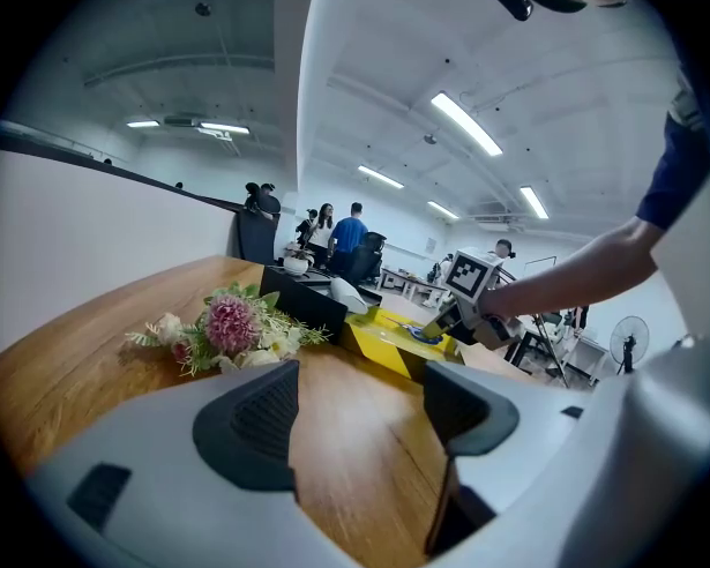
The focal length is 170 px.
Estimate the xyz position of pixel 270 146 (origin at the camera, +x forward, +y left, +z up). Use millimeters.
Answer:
(3561, 2206, 3557)

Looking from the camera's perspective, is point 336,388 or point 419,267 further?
point 419,267

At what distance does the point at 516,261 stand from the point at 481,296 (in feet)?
18.227

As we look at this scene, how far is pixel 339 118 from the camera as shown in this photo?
2.646 m

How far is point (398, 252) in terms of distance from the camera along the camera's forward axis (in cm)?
546.2

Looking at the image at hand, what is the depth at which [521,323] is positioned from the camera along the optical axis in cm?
22.0

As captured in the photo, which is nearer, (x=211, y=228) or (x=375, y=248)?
(x=211, y=228)

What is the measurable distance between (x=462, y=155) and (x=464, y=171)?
2.304ft

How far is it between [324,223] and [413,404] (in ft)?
9.644

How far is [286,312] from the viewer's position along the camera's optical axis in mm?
369

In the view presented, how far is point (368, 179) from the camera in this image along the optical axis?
4691 mm

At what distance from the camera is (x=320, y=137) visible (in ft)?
11.103

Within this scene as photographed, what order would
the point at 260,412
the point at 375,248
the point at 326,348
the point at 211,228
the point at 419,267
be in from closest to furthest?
the point at 260,412 < the point at 326,348 < the point at 211,228 < the point at 375,248 < the point at 419,267

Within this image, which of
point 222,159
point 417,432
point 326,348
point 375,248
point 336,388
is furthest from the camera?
point 222,159

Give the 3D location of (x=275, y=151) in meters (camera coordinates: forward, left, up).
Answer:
(3.789, 2.164, 3.539)

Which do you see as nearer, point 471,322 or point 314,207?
point 471,322

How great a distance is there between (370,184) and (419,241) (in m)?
2.472

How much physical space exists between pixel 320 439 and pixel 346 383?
9.3 centimetres

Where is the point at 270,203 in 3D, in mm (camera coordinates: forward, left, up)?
(1014, 549, 518)

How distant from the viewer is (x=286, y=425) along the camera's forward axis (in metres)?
0.071

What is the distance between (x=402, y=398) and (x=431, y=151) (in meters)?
4.333

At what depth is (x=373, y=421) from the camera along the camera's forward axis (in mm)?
171

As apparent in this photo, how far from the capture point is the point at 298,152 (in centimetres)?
229.6
